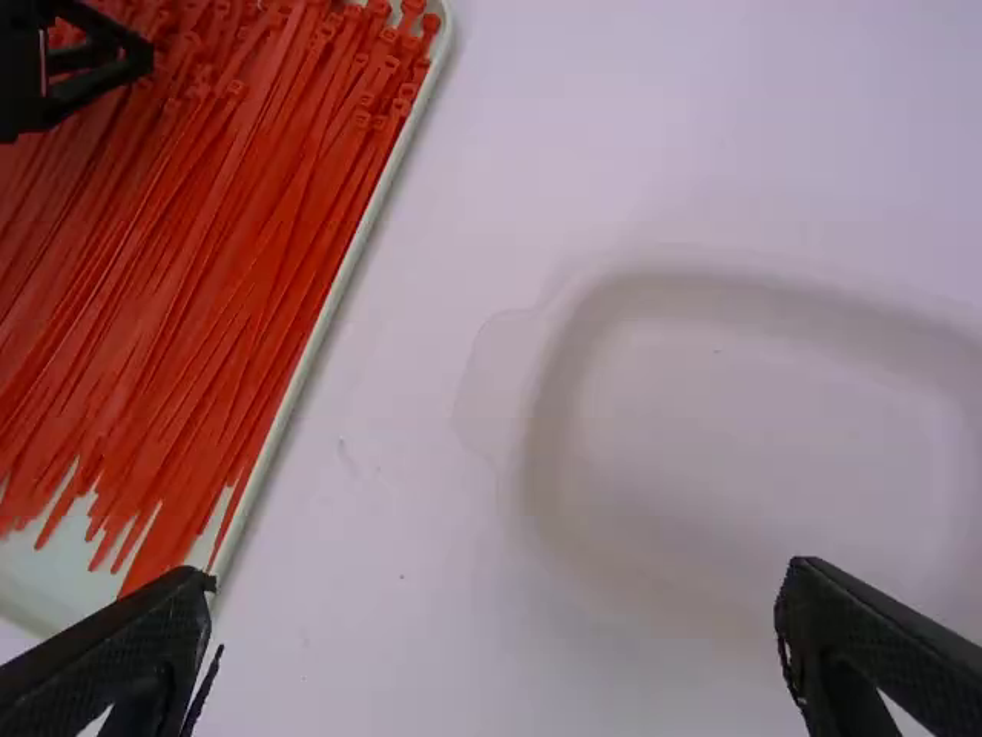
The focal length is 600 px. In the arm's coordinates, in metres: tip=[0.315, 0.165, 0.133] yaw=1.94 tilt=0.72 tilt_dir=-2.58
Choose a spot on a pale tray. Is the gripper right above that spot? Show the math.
Pale tray: pixel (273, 430)
Spot straight below the gripper: (564, 556)
Gap right in the image ≈ -0.133 m
Gap up in the image ≈ 0.056 m
Image right, in the arm's axes = (cos(yaw), sin(yaw)) = (cos(1.94), sin(1.94)) = (-0.361, 0.933)
Image up, in the arm's axes = (-sin(yaw), cos(yaw)) = (-0.933, -0.361)
Move = gap right · image right + gap up · image up = -0.133 · (-0.361, 0.933) + 0.056 · (-0.933, -0.361) = (-0.004, -0.144) m
Target = tip + move = (0.315, 0.165) + (-0.004, -0.144) = (0.311, 0.021) m
Length of the move = √((-0.004)² + (-0.144)²) = 0.144 m
Lined up (within 0.02 m)? 0.144 ≥ 0.02, so no
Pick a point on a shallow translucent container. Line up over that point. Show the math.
Shallow translucent container: pixel (737, 446)
Spot straight below the gripper: (564, 556)
Gap right in the image ≈ 0.073 m
Gap up in the image ≈ 0.045 m
Image right, in the arm's axes = (cos(yaw), sin(yaw)) = (cos(1.94), sin(1.94)) = (-0.361, 0.933)
Image up, in the arm's axes = (-sin(yaw), cos(yaw)) = (-0.933, -0.361)
Move = gap right · image right + gap up · image up = 0.073 · (-0.361, 0.933) + 0.045 · (-0.933, -0.361) = (-0.068, 0.052) m
Target = tip + move = (0.315, 0.165) + (-0.068, 0.052) = (0.247, 0.217) m
Length of the move = √((-0.068)² + 0.052²) = 0.086 m
Lined up before moving (within 0.02 m)? 0.086 ≥ 0.02, so no
